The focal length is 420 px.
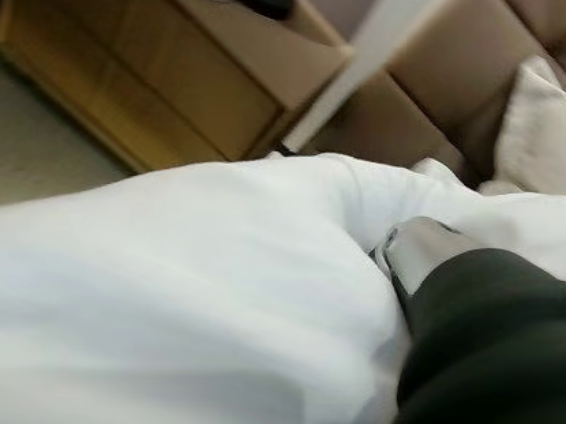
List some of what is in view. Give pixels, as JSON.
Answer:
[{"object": "cloth", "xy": [157, 304]}]

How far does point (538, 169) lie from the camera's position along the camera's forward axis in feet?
2.025

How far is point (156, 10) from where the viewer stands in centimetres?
59.9

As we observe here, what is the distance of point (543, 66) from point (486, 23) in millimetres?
114

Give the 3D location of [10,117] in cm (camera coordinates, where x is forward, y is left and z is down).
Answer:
(72.6, 43.1, -14.8)

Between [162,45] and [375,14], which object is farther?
[375,14]

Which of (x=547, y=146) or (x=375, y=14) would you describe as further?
(x=375, y=14)

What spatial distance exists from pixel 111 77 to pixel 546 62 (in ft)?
2.234

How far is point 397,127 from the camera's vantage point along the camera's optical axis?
75.9 cm

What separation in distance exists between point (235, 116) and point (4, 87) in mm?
416

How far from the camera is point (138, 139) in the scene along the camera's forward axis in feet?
2.320

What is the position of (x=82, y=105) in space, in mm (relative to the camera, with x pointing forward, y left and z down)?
(720, 316, -168)

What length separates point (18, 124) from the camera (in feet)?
2.378

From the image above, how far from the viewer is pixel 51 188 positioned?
0.686m

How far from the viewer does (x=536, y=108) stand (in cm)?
64.2

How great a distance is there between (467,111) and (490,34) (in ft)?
0.400

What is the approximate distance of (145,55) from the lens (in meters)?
0.635
